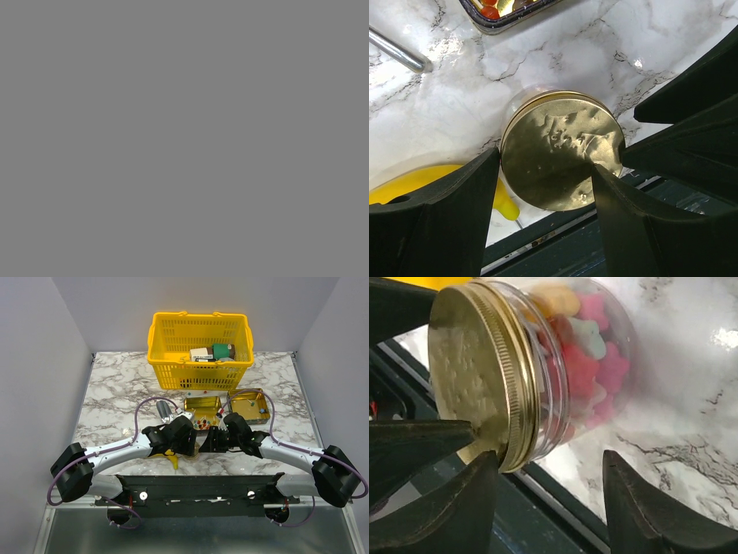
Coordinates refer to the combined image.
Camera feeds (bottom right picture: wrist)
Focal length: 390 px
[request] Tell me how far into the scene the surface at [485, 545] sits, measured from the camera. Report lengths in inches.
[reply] 4.8
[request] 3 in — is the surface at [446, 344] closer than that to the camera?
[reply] no
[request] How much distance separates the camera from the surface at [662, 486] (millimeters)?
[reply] 196
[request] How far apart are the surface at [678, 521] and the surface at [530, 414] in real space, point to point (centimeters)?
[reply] 7.6
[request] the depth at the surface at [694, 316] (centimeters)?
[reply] 15.8
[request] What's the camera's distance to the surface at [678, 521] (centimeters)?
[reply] 7.9
